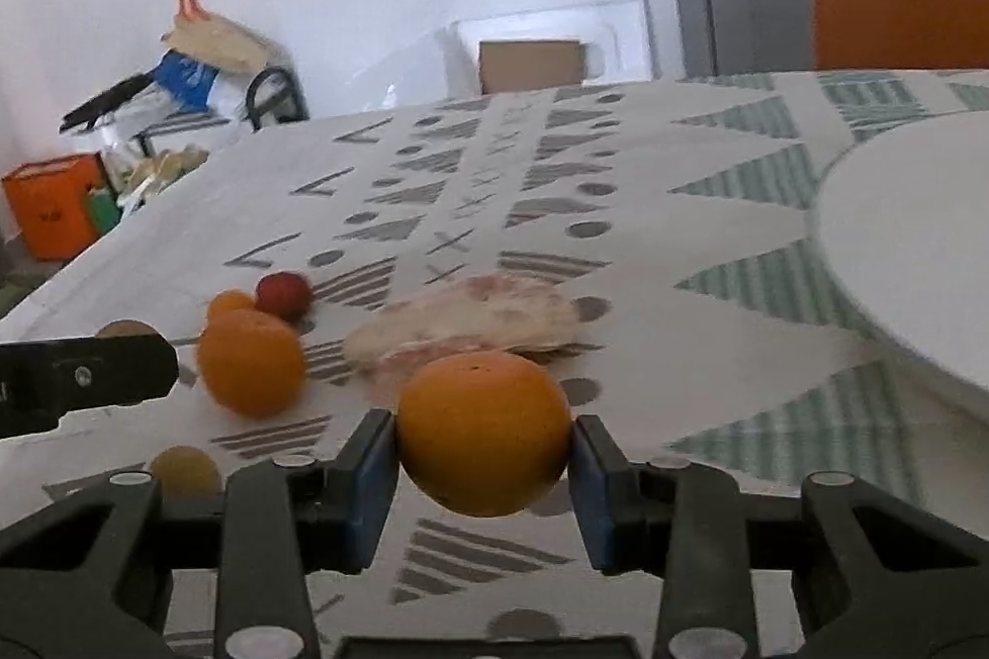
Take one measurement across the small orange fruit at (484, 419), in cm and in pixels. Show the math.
Actual span: about 3.0 cm
Endpoints: (484, 352), (484, 516)
Span in the image = 516 - 352 = 164 px
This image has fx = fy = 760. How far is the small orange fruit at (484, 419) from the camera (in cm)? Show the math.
Depth = focal length * actual span / span in the image = 760 * 3.0 / 164 = 13.9 cm
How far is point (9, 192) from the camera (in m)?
2.28
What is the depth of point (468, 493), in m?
0.13
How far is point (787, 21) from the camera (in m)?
1.54
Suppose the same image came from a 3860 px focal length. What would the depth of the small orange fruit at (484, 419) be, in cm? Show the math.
Depth = focal length * actual span / span in the image = 3860 * 3.0 / 164 = 70.6 cm
